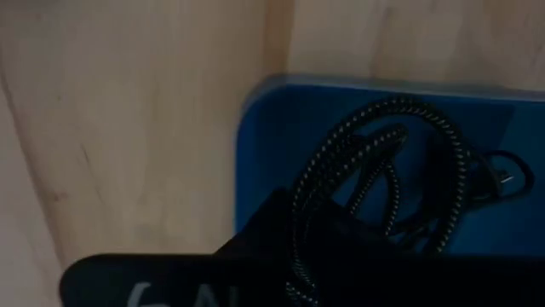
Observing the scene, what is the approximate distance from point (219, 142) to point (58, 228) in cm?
11.7

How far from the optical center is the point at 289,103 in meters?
0.156

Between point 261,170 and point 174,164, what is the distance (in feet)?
0.172

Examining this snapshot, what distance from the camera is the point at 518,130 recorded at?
0.183 metres

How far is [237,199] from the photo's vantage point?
0.172 m

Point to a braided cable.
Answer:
(384, 170)

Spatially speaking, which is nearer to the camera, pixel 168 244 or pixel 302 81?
pixel 302 81

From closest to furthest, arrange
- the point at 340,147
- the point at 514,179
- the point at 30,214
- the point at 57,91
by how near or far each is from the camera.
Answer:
the point at 340,147, the point at 57,91, the point at 30,214, the point at 514,179

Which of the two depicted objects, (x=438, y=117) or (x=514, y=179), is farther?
(x=514, y=179)

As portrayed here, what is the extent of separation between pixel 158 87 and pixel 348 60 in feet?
0.344

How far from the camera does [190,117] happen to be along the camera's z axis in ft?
0.510

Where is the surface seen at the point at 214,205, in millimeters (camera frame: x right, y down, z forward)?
(-40, 33, 184)

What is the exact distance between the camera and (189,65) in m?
0.143

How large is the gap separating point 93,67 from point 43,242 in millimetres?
122

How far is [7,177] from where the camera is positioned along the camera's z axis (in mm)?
155

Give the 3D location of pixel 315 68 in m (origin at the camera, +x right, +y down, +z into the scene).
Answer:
(0.023, -0.049, 0.154)

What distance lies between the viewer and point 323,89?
0.153 m

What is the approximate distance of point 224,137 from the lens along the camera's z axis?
16.4cm
